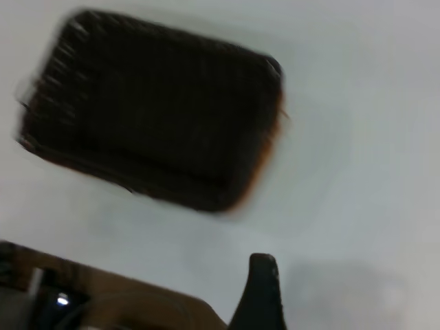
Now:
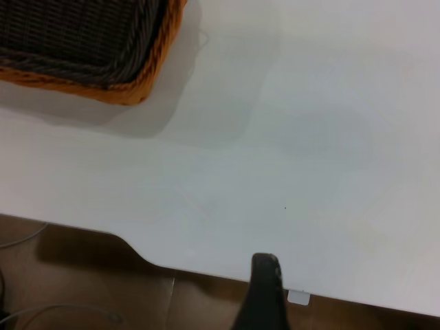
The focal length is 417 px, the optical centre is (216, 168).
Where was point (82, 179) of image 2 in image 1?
[182, 258]
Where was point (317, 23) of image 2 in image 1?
[386, 138]
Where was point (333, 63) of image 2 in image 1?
[397, 177]
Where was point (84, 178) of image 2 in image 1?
[184, 257]
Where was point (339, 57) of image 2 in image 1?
[403, 172]
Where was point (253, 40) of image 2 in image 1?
[327, 151]
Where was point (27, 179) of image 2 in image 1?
[142, 253]
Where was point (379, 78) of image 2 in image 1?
[437, 195]
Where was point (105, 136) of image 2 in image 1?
[201, 224]
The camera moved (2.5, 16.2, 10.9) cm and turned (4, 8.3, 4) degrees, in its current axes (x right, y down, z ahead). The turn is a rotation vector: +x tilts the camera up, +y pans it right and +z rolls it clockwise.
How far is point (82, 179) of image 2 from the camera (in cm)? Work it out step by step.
Match in image 1: (182, 258)
Lens distortion: small
Without the rotation = (182, 258) rotated by (-4, -8.3, -4) degrees = (127, 296)
Parallax in y = 296 - 179 = 117 px
Pixels from centre = 296 - 168 = 128 px
Depth = (focal length · move down - pixels from centre · move ahead) / parallax = (417 · 16.2 - 128 · 10.9) / 117 = (6755.4 - 1395.2) / 117 = 5360.2 / 117 = 45.8 cm
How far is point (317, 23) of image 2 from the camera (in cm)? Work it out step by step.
Match in image 1: (386, 138)
Lens distortion: small
Without the rotation = (386, 138) rotated by (-4, -8.3, -4) degrees = (317, 159)
Parallax in y = 159 - 23 = 136 px
Pixels from centre = 159 - 168 = -9 px
Depth = (focal length · move down - pixels from centre · move ahead) / parallax = (417 · 16.2 - (-9) · 10.9) / 136 = (6755.4 - (-98.1)) / 136 = 6853.5 / 136 = 50.4 cm
